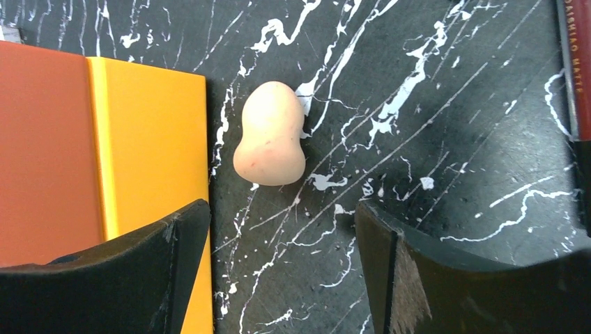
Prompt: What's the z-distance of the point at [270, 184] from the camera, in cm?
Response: Approximately 16.2 centimetres.

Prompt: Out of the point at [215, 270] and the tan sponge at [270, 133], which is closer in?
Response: The tan sponge at [270, 133].

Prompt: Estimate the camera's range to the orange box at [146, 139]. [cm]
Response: It's 16.0 centimetres away.

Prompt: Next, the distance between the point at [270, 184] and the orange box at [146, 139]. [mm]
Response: Estimated: 70 millimetres.

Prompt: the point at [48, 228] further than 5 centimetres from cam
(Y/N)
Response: Y

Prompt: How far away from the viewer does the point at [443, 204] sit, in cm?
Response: Maybe 14.6 centimetres.

